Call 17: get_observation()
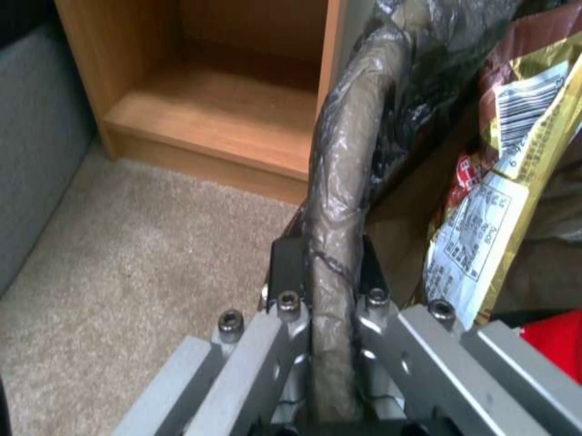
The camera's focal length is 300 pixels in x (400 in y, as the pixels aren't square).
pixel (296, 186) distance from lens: 51.9 centimetres
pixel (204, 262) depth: 45.6 centimetres
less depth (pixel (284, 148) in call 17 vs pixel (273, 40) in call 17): Pixel (284, 148) in call 17
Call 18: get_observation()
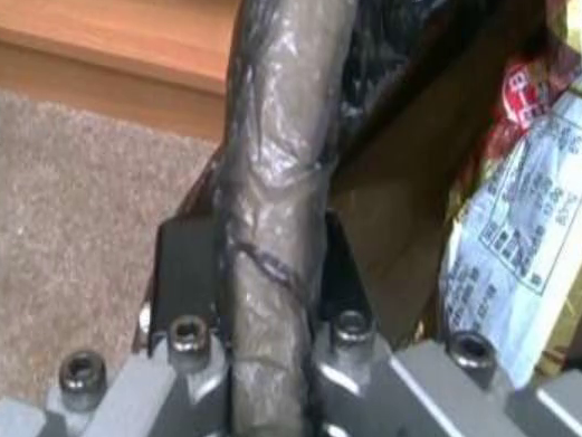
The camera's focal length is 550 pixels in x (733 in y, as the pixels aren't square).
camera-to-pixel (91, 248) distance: 43.9 centimetres
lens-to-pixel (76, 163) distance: 48.2 centimetres
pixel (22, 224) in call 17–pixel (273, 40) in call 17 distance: 53.6 centimetres
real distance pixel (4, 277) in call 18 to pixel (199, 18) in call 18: 25.6 centimetres
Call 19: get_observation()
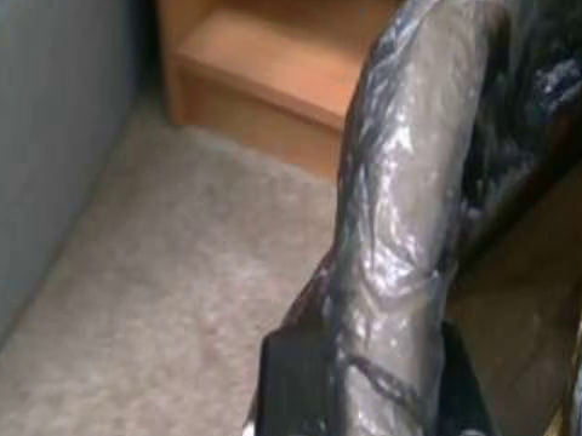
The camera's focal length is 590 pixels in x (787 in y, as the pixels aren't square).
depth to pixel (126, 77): 61.5 centimetres
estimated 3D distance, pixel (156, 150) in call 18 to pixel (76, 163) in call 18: 7.5 centimetres
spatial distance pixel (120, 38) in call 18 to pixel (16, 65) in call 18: 11.2 centimetres
